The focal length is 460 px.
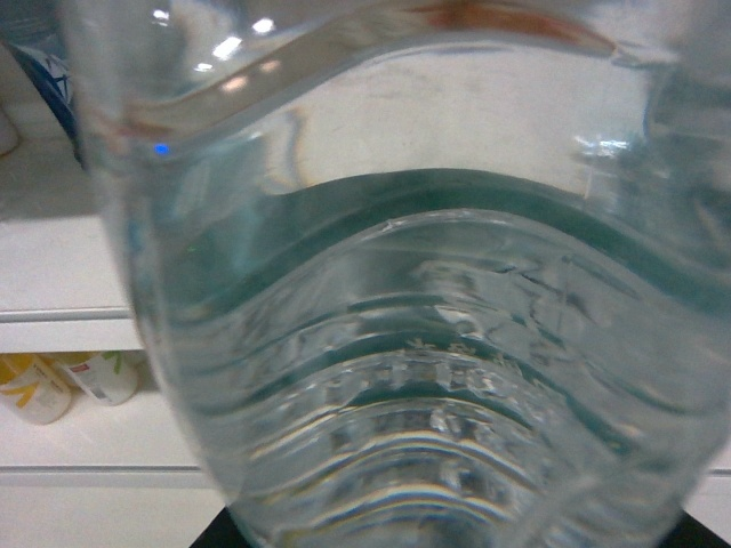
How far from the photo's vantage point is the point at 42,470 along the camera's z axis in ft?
1.995

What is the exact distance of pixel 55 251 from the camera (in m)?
0.444

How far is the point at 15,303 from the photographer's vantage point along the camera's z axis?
39.1 cm

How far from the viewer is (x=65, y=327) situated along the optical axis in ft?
1.222

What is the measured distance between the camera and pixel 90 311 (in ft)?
1.226

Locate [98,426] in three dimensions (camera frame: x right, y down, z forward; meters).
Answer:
(-0.392, 0.202, 0.642)

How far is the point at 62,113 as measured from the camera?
1.557 feet

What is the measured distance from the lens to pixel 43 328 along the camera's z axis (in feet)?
1.225

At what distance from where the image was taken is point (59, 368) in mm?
634

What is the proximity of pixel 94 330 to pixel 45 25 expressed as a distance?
0.300 metres

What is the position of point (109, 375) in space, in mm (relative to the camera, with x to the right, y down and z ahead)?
(-364, 125, 620)

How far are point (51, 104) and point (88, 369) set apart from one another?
0.329 m

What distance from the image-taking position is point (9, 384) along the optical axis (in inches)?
22.91

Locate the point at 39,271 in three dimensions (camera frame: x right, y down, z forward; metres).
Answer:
(-0.315, -0.012, 0.424)
